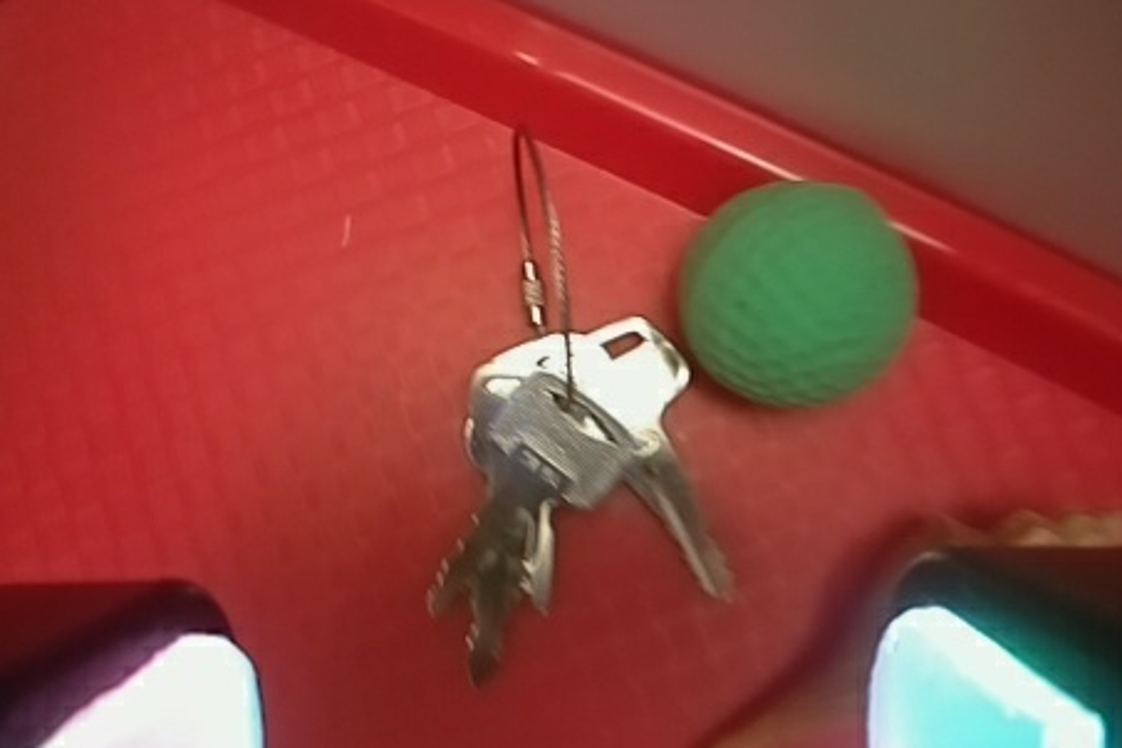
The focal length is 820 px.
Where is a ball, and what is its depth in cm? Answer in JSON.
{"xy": [798, 278], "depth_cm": 13.8}
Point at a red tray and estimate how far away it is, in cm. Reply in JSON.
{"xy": [144, 216], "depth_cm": 17.5}
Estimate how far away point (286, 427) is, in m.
0.168
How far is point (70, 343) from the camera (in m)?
0.172
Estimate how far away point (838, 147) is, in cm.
16.7
